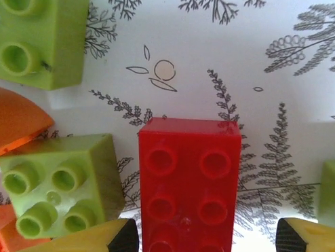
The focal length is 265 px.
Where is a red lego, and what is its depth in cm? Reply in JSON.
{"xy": [188, 201], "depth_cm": 8.6}
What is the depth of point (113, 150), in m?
0.10
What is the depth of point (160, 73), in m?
0.09
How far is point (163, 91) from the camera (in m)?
0.10
